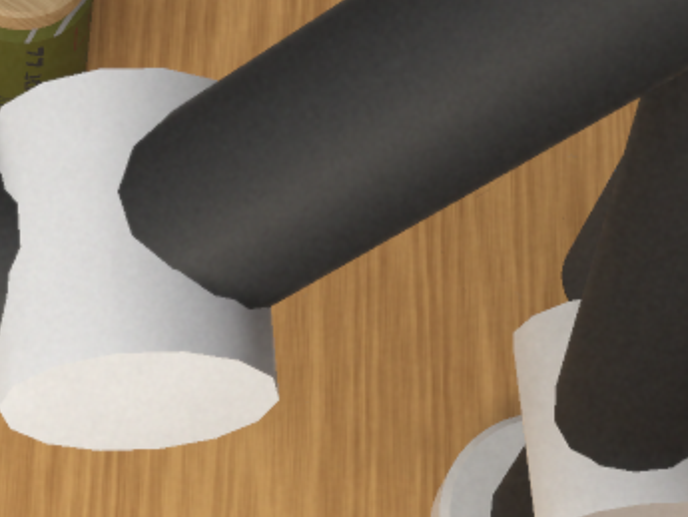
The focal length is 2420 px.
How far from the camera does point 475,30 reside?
621 mm

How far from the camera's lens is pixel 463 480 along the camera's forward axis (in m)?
1.11

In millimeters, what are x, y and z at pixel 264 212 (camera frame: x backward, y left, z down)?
(-662, 22, -13)

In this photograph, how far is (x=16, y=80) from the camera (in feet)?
3.74

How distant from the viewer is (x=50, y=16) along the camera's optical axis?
1.10 meters

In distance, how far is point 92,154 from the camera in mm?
692

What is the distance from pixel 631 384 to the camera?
87.4 centimetres

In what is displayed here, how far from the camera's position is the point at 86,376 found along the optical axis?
681 millimetres

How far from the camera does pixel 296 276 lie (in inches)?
26.84

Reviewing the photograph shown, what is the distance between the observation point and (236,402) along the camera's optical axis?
711 mm
